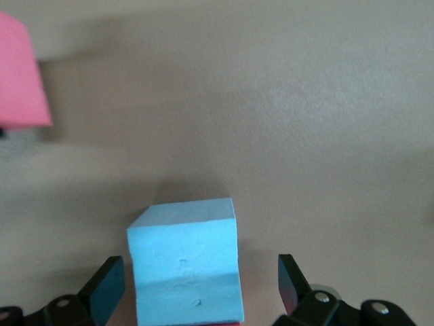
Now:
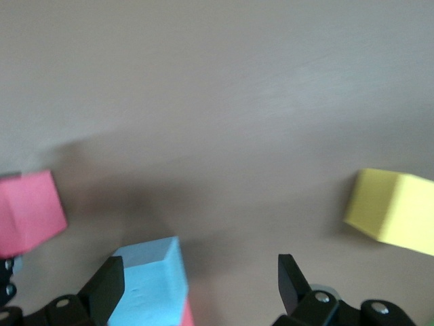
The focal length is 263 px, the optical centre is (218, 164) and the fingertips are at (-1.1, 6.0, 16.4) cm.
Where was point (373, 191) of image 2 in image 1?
out of view
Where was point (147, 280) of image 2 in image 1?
[204, 247]
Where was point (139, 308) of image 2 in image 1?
[186, 288]
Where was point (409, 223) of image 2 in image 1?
out of view
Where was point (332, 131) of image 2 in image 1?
out of view
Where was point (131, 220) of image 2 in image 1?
[172, 168]
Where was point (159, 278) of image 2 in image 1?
[222, 244]
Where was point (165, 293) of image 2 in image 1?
[228, 270]
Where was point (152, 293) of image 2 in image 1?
[209, 267]
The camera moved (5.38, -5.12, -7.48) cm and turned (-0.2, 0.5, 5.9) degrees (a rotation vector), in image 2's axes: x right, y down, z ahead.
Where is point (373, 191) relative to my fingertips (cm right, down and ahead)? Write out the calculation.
Match in image 1: out of view, so can't triangulate
Estimated depth ≈ 25.4 cm
Right of the camera ≈ 15.2 cm
Down from the camera ≈ 2.7 cm
From the fingertips = (right, down, depth) − fingertips = (15.2, 2.7, 25.4) − (-1.1, 6.0, 16.4) = (16.3, -3.3, 9.0) cm
Between the fingers? no
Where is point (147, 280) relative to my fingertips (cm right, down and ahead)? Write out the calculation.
Match in image 1: (204, 247)
Lens distortion: small
Without the rotation = (204, 247) rotated by (0.2, -0.5, -5.9) degrees = (210, 247)
Disparity in x = 210 − 147 = 63 px
Pixels from centre = 210 − 218 = -8 px
Depth = (focal length × move right − pixels from centre × move ahead) ÷ disparity = (263 × 5.38 − (-8) × (-7.48)) ÷ 63 = (1414.94 − 59.84) ÷ 63 = 1355.1 ÷ 63 = 21.5 cm
Right of the camera ≈ -5.8 cm
Down from the camera ≈ 9.6 cm
From the fingertips = (right, down, depth) − fingertips = (-5.8, 9.6, 21.5) − (-1.1, 6.0, 16.4) = (-4.7, 3.6, 5.1) cm
Between the fingers? no
